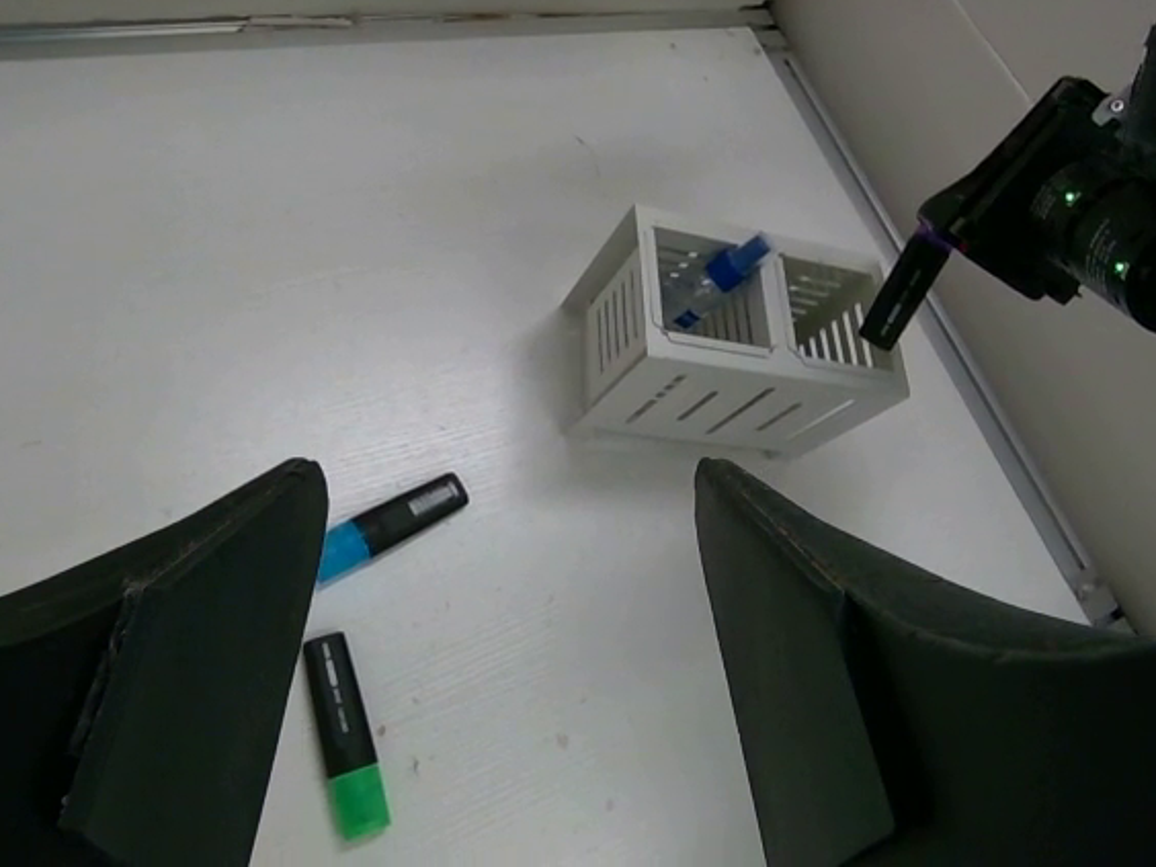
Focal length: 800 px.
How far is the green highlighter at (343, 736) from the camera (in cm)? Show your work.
Physical span ≈ 2.7 cm
Opposite edges: (320, 742), (370, 731)
Apparent span = √((370 - 320)² + (742 - 731)²) = 51 px
Depth = focal length × physical span / apparent span = 800 × 2.7 / 51 = 42.4 cm
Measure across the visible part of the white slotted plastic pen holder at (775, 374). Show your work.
Physical span ≈ 22.1 cm
Opposite edges: (577, 313), (900, 358)
Apparent span = √((900 - 577)² + (358 - 313)²) = 326 px
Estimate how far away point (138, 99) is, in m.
0.554
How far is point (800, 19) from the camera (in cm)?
85.2
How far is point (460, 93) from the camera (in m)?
0.655
